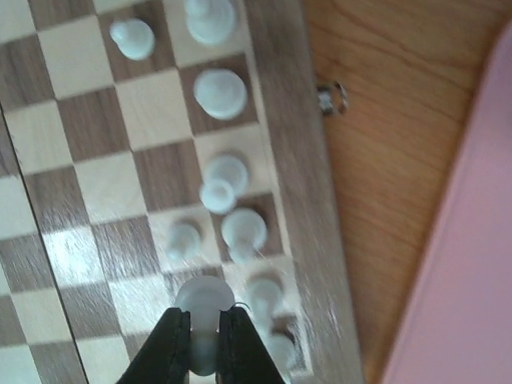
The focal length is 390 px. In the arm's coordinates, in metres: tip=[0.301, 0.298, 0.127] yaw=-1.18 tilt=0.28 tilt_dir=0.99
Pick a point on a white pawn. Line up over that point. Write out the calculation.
White pawn: pixel (132, 35)
Where the gripper would land: (207, 330)
Offset right in the image ≈ -0.046 m
Offset up in the image ≈ 0.083 m
Image right, in the arm's axes = (cos(yaw), sin(yaw)) = (cos(-1.18), sin(-1.18)) = (0.381, -0.925)
Image up, in the arm's axes = (-sin(yaw), cos(yaw)) = (0.925, 0.381)
Move = offset right * image right + offset up * image up = -0.046 * (0.381, -0.925) + 0.083 * (0.925, 0.381) = (0.059, 0.074) m
Target = tip + move = (0.301, 0.298) + (0.059, 0.074) = (0.360, 0.372) m
Distance to move = sqrt(0.059^2 + 0.074^2) = 0.095 m
Lined up before moving (within 0.02 m)? 0.095 >= 0.02, so no
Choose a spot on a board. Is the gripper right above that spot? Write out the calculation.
Board: pixel (45, 155)
Where the gripper would land: (207, 330)
Offset right in the image ≈ -0.094 m
Offset up in the image ≈ 0.030 m
Image right, in the arm's axes = (cos(yaw), sin(yaw)) = (cos(-1.18), sin(-1.18)) = (0.381, -0.925)
Image up, in the arm's axes = (-sin(yaw), cos(yaw)) = (0.925, 0.381)
Move = offset right * image right + offset up * image up = -0.094 * (0.381, -0.925) + 0.030 * (0.925, 0.381) = (-0.008, 0.098) m
Target = tip + move = (0.301, 0.298) + (-0.008, 0.098) = (0.293, 0.396) m
Distance to move = sqrt((-0.008)^2 + 0.098^2) = 0.098 m
Lined up (within 0.02 m)? 0.098 >= 0.02, so no
